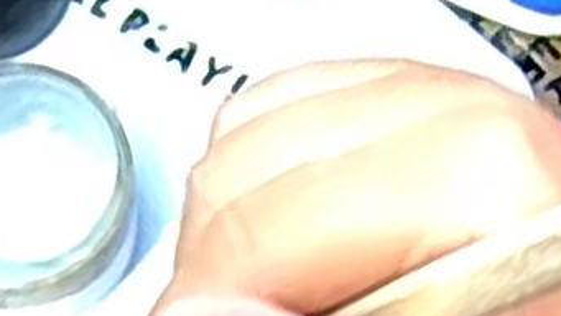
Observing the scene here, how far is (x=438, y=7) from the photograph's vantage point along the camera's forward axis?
51.4 centimetres

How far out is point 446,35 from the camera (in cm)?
51.1

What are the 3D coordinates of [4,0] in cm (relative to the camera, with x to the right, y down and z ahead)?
(-10.7, -6.1, 48.1)

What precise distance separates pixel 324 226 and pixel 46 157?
0.276 m

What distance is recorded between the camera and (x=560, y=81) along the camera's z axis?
51.6 cm

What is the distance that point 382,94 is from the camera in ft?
0.697

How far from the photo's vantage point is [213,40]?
1.658 feet

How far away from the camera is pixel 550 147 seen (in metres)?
0.205

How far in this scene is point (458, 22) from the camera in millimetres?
514

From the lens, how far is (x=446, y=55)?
50.9 cm

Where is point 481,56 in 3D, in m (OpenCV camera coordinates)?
(0.081, -0.041, 0.511)

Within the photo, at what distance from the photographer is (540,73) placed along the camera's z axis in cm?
51.5

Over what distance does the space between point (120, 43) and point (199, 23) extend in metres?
0.033

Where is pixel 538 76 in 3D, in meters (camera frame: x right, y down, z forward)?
(0.104, -0.033, 0.514)
